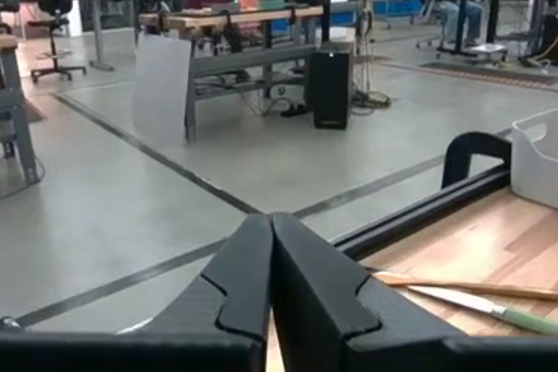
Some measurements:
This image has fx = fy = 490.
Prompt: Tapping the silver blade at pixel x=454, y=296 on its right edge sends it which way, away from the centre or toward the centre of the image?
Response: toward the centre

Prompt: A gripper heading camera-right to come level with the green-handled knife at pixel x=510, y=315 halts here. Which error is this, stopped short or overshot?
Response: stopped short

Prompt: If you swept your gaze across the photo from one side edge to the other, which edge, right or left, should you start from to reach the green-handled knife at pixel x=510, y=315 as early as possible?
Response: right

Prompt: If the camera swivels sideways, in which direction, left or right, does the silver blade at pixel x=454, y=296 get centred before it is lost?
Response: right

